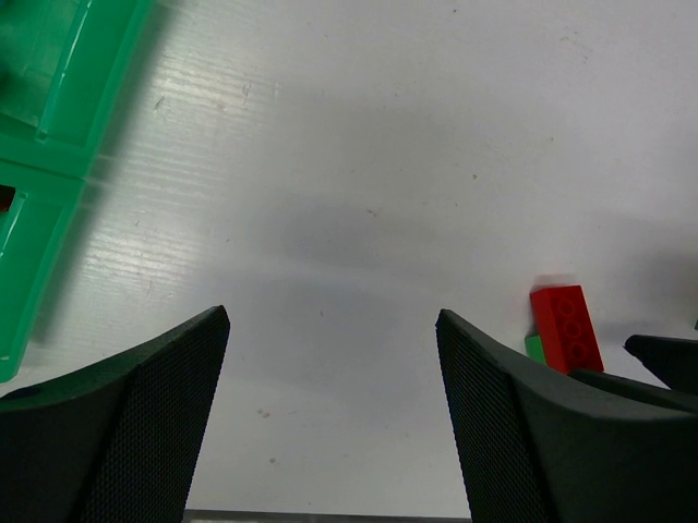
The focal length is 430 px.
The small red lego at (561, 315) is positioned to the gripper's right.
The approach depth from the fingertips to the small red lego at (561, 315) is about 9 cm.
